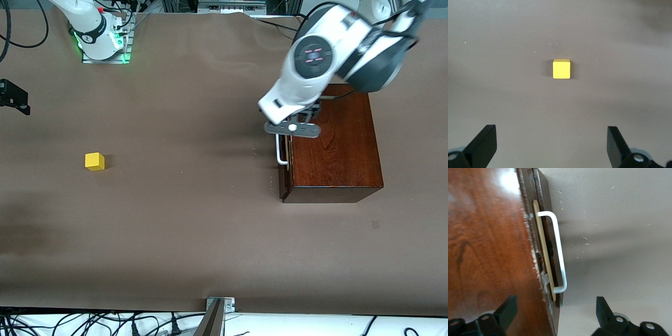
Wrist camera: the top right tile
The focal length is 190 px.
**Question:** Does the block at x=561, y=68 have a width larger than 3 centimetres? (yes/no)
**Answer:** Yes

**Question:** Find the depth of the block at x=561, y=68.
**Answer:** 54.7 centimetres

